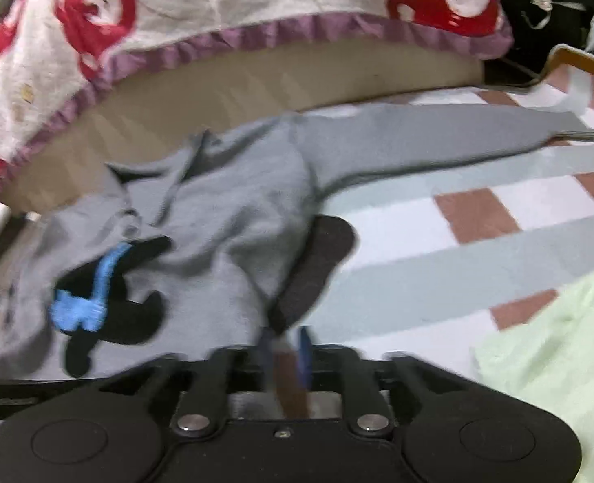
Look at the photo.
> So how far away from us is pixel 405,76 in this picture? Tell me briefly.
In this image, the depth of pixel 405,76 is roughly 18.3 inches.
> How far is pixel 85,55 to pixel 405,76? Tell me briefly.
From pixel 85,55 to pixel 405,76 it is 23.2 inches.
> From the camera's point of view, is pixel 450,60 or pixel 444,381 farther away? Tell me briefly.
Of pixel 444,381 and pixel 450,60, the one sitting further away is pixel 450,60.
> Would you say pixel 493,201 or pixel 85,55 is farther from the camera? Tell me briefly.
Measured from the camera, the farther of pixel 493,201 and pixel 85,55 is pixel 85,55.
> If I'm looking through this camera, how far away is pixel 57,266? Tell me briefly.
In this image, the depth of pixel 57,266 is roughly 14.6 inches.
